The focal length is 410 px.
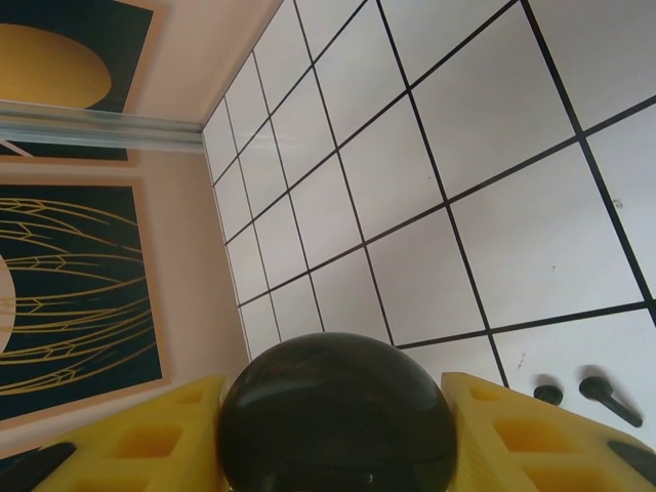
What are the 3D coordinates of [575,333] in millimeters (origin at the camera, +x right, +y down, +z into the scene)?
(151, 51, 245)

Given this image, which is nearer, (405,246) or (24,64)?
(405,246)

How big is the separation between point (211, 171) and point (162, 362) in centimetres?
30.7

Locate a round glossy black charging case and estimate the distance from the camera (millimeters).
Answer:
[336,418], 74 millimeters

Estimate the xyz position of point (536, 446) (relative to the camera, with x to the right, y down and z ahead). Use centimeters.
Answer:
(3.7, 3.5, 7.1)

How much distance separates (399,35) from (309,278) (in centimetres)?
26.0

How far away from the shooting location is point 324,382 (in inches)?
3.01

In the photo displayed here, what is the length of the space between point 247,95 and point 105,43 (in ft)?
0.603

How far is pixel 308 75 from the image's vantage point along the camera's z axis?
434 millimetres

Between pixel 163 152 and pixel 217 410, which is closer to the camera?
pixel 217 410

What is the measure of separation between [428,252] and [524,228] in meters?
0.080

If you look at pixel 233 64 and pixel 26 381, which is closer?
pixel 26 381

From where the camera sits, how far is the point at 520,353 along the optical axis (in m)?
0.274

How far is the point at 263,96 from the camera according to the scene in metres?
0.511

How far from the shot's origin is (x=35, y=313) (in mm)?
533

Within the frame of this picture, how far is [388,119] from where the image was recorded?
35.0 cm

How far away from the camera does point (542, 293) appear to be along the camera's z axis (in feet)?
0.849

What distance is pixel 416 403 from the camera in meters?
0.077
